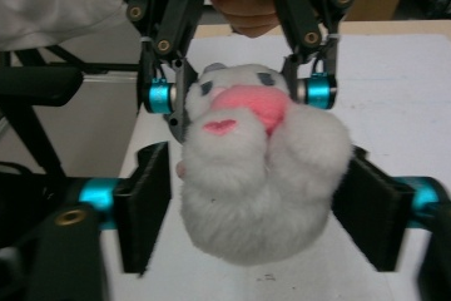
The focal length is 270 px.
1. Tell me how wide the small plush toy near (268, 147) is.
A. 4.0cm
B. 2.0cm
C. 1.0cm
A
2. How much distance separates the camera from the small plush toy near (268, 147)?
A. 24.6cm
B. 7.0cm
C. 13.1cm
B
